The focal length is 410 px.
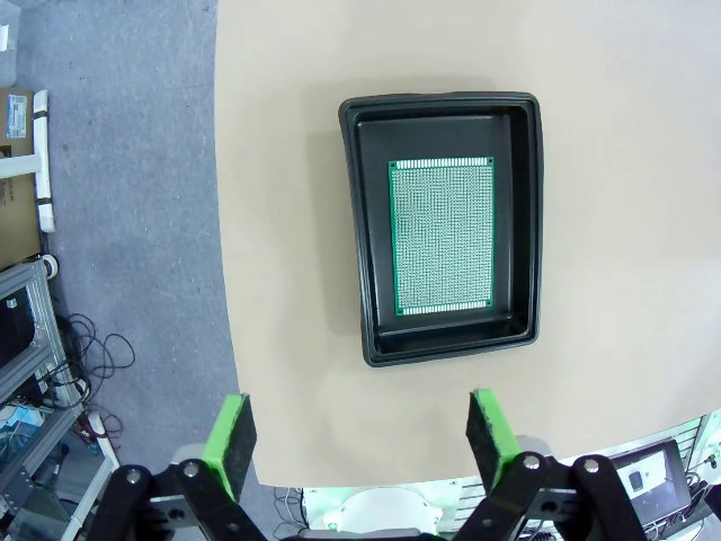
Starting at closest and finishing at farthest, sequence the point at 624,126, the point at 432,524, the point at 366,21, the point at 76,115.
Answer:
1. the point at 366,21
2. the point at 624,126
3. the point at 432,524
4. the point at 76,115

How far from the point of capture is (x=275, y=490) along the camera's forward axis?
4.805 feet

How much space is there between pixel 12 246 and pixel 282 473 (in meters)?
1.245

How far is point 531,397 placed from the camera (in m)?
0.355

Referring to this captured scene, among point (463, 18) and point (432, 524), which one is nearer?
point (463, 18)

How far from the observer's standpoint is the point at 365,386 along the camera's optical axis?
0.339 meters

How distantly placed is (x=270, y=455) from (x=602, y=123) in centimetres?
42.4

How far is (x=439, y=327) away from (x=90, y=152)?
1.264 m

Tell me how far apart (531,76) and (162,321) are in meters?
1.300

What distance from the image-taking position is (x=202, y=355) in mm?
1291

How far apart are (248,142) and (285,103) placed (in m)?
0.039

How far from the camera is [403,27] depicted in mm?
253

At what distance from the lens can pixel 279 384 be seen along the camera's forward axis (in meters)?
0.334

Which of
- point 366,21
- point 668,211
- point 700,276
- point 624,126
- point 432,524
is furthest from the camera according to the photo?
point 432,524

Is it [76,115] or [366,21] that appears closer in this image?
[366,21]

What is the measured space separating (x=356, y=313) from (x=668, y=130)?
13.21 inches

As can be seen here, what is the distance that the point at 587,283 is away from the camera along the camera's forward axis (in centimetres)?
32.2

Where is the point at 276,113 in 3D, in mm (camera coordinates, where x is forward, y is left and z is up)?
(268, 60, 115)

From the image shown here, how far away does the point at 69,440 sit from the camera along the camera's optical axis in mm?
1439

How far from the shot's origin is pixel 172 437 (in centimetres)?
140.9

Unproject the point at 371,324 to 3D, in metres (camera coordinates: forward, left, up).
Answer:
(0.290, -0.007, -0.035)

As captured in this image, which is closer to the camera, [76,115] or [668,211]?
[668,211]

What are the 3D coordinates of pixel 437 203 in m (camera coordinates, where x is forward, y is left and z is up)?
(0.293, -0.057, 0.053)
